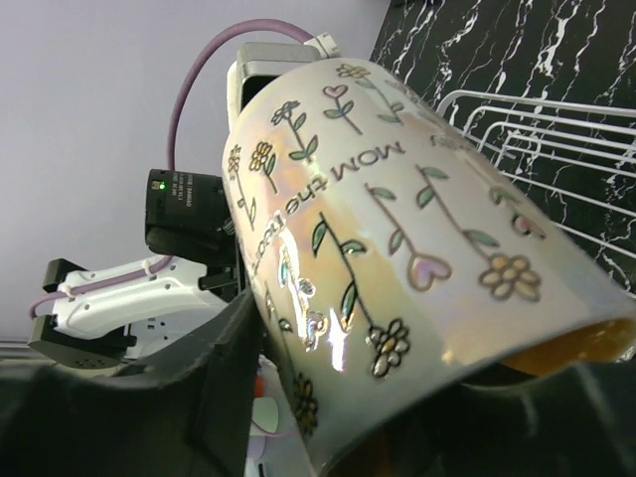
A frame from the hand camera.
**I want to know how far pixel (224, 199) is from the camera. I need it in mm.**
approximately 287 millimetres

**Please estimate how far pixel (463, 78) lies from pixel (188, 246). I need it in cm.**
approximately 45.4 centimetres

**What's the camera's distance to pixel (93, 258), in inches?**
approximately 29.5 inches

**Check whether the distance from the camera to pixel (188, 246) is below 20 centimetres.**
nope

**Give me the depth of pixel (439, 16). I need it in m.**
approximately 0.606 metres

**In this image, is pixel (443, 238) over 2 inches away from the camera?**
yep

